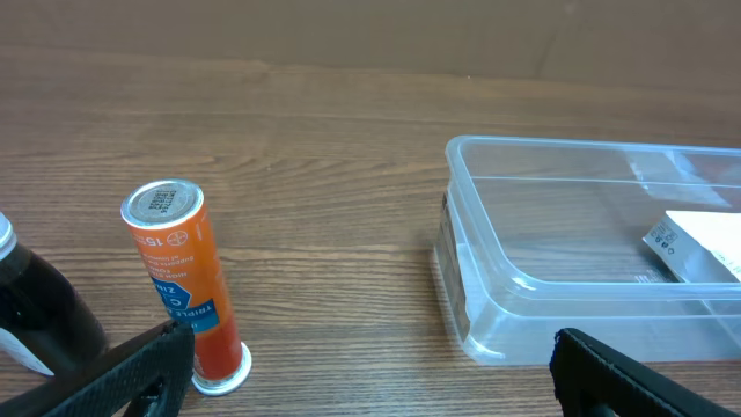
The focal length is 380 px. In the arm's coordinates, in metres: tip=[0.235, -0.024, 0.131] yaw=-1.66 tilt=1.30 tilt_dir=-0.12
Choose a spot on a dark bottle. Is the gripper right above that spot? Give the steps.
Dark bottle: at (42, 319)
Spot straight below the gripper: below the picture
Gap right in the picture ≈ -0.142 m
Gap up in the picture ≈ 0.045 m
Picture right, in the arm's axes = (cos(yaw), sin(yaw)) = (cos(-1.66), sin(-1.66)) = (-0.089, -0.996)
Picture up, in the arm's axes = (-sin(yaw), cos(yaw)) = (0.996, -0.089)
Move = gap right × picture right + gap up × picture up = -0.142 × (-0.089, -0.996) + 0.045 × (0.996, -0.089) = (0.057, 0.137) m
New position = tip + move = (0.235, -0.024) + (0.057, 0.137) = (0.292, 0.113) m
Distance to move = √(0.057² + 0.137²) = 0.148 m
Lined up (within 0.02 m)? 0.148 ≥ 0.02, so no
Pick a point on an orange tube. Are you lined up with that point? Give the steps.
Orange tube: at (183, 278)
Spot straight below the gripper: below the picture
Gap right in the picture ≈ -0.069 m
Gap up in the picture ≈ 0.042 m
Picture right, in the arm's axes = (cos(yaw), sin(yaw)) = (cos(-1.66), sin(-1.66)) = (-0.089, -0.996)
Picture up, in the arm's axes = (-sin(yaw), cos(yaw)) = (0.996, -0.089)
Move = gap right × picture right + gap up × picture up = -0.069 × (-0.089, -0.996) + 0.042 × (0.996, -0.089) = (0.048, 0.065) m
New position = tip + move = (0.235, -0.024) + (0.048, 0.065) = (0.283, 0.041) m
Distance to move = √(0.048² + 0.065²) = 0.081 m
Lined up (within 0.02 m)? 0.081 ≥ 0.02, so no
